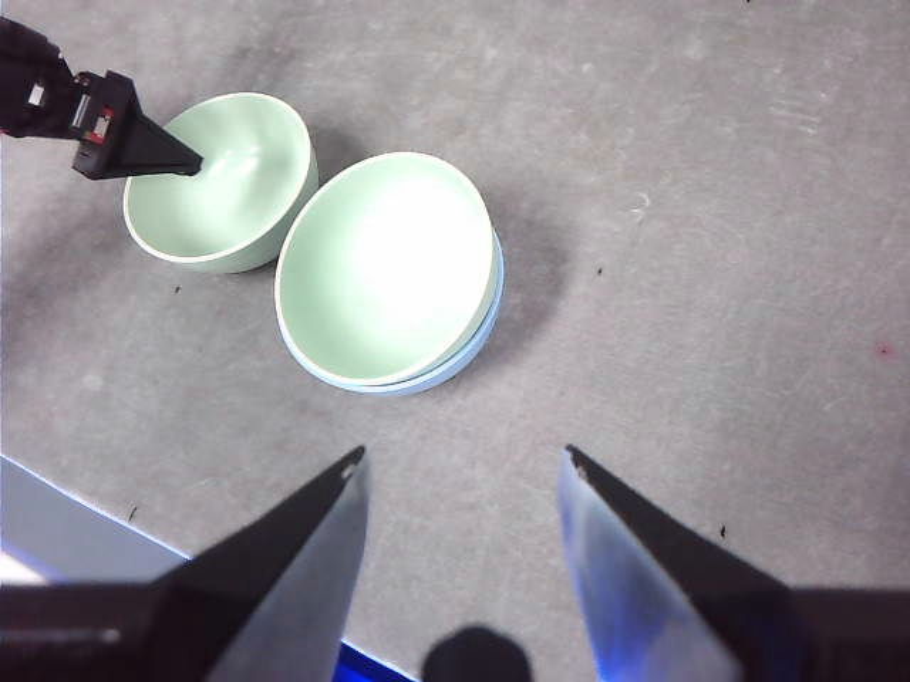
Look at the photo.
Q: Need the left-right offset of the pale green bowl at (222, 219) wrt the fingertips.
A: 7 in to the left
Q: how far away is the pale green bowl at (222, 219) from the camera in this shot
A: 19 in
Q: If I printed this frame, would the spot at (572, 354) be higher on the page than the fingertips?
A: yes
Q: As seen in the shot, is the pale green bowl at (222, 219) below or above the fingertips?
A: above
